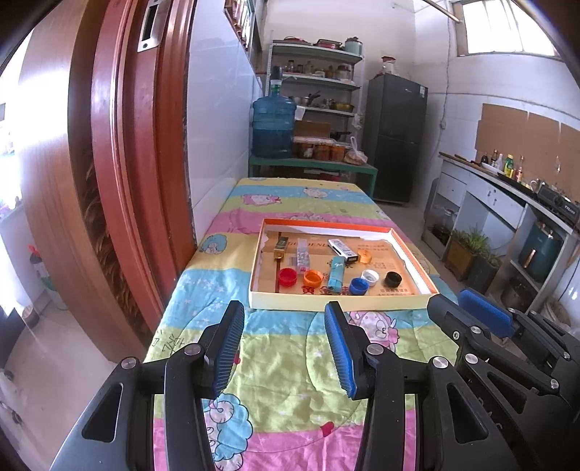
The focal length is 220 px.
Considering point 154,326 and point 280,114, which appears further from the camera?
point 280,114

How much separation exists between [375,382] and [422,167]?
2835 mm

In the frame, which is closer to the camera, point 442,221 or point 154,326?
point 154,326

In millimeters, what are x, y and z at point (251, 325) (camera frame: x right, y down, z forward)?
(-45, 100, 277)

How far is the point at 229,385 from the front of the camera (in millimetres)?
203

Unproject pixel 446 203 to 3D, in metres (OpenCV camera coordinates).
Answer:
(1.241, -0.349, 1.385)

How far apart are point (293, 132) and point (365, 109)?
147.5 cm

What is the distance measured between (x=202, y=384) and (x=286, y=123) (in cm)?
138.6

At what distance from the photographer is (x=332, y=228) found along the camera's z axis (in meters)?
0.49

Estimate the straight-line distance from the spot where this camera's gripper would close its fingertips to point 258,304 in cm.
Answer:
17.5

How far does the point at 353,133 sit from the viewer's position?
2.13 m

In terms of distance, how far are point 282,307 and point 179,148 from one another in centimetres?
29.6

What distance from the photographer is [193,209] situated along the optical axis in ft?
1.33

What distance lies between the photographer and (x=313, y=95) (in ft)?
6.66

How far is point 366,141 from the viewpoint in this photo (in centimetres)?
218.1

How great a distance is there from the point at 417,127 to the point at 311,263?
7.989ft

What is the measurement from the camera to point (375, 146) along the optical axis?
2.05 meters

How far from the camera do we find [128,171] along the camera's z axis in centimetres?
25.6

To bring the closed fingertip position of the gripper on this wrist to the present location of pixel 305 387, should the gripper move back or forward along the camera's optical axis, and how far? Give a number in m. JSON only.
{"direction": "forward", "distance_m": 0.078}

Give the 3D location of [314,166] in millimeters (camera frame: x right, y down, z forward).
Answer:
(176, -497, 1286)

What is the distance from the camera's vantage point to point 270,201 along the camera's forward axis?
25.88 inches

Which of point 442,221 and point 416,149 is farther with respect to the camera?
point 416,149

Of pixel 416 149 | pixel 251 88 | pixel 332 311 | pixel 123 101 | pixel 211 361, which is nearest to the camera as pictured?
pixel 211 361

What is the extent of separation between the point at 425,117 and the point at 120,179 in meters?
2.92

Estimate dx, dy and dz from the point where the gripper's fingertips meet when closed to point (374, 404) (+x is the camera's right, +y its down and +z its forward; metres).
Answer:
(0.026, 0.011, -0.080)

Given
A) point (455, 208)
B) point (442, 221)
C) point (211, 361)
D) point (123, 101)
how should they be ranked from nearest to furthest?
point (211, 361), point (123, 101), point (455, 208), point (442, 221)

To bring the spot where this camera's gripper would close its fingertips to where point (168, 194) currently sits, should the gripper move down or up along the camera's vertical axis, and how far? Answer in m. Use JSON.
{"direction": "up", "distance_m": 0.117}
